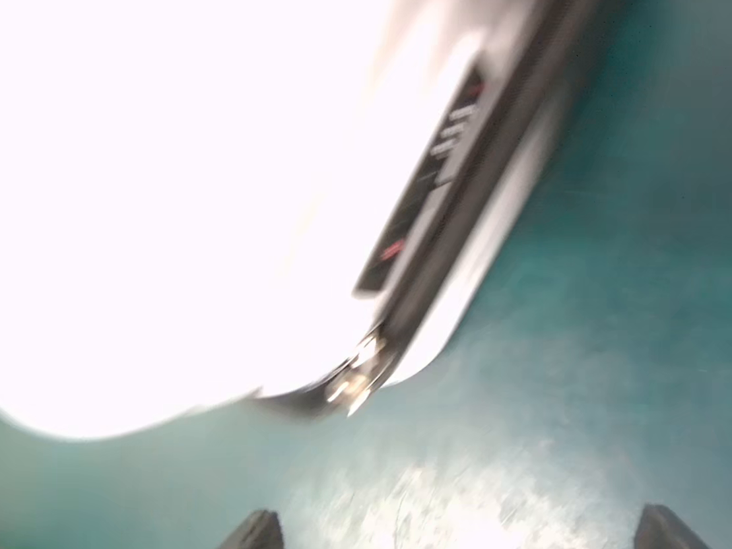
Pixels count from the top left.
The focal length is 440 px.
Question: How far from the camera would you say the point at (541, 503) is (inches)? Round it.
Answer: 10

Question: In three-dimensional space, how far apart are the point at (428, 512) and the point at (698, 532) (inches)? Round it.
Answer: 6

Question: camera to the point at (665, 486) distance pls
(Unit: inches) Round it.
Answer: 9

Question: Which is further into the scene, the point at (677, 331) or the point at (428, 512)?
Answer: point at (428, 512)

